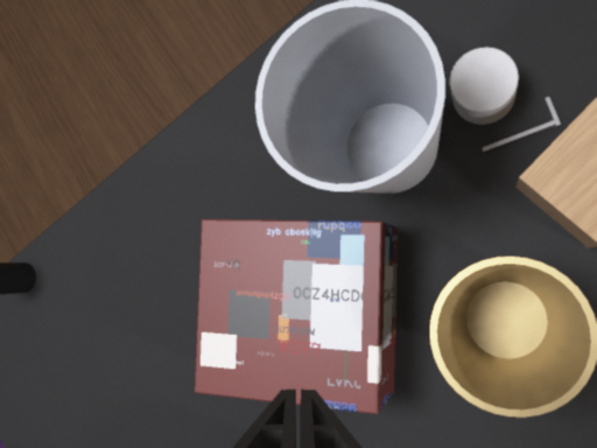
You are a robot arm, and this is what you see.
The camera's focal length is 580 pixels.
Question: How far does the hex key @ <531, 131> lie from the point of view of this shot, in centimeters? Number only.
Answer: 32.4

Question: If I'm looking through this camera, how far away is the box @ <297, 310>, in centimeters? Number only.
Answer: 30.7

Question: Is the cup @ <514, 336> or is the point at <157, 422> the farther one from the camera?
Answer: point at <157, 422>

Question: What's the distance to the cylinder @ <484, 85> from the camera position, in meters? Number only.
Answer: 0.308

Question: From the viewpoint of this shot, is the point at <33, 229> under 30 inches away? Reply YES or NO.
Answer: NO.

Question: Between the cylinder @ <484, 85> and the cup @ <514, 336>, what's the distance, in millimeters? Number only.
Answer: 138

